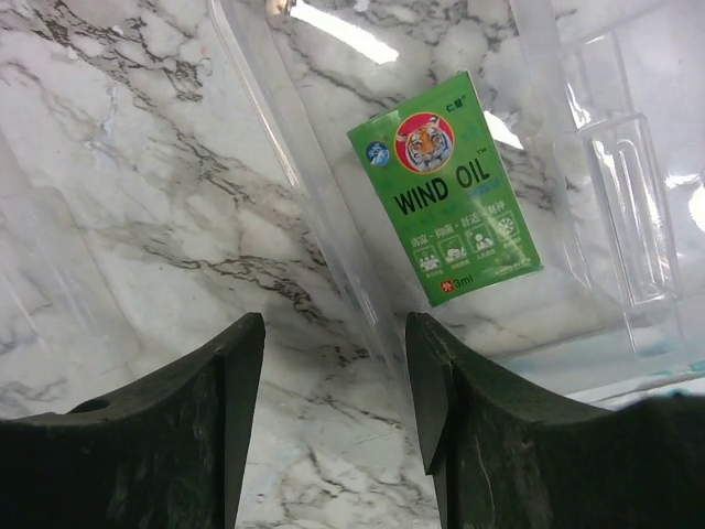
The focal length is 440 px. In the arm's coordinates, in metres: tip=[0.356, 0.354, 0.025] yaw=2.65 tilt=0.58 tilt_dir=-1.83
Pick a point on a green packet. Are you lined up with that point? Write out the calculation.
Green packet: pixel (426, 153)
Spot straight below the gripper: (337, 312)
Gap right in the image: about 0.028 m
Gap up in the image: about 0.056 m
Image right, in the arm's axes = (cos(yaw), sin(yaw)) = (cos(2.65), sin(2.65)) = (-0.882, 0.472)
Image up, in the arm's axes = (-sin(yaw), cos(yaw)) = (-0.472, -0.882)
Move = gap right * image right + gap up * image up = 0.028 * (-0.882, 0.472) + 0.056 * (-0.472, -0.882) = (-0.051, -0.036) m
New position = tip + move = (0.356, 0.354) + (-0.051, -0.036) = (0.305, 0.318) m
Distance to move = sqrt((-0.051)^2 + (-0.036)^2) = 0.062 m
Lined up (within 0.02 m)? 0.062 >= 0.02, so no
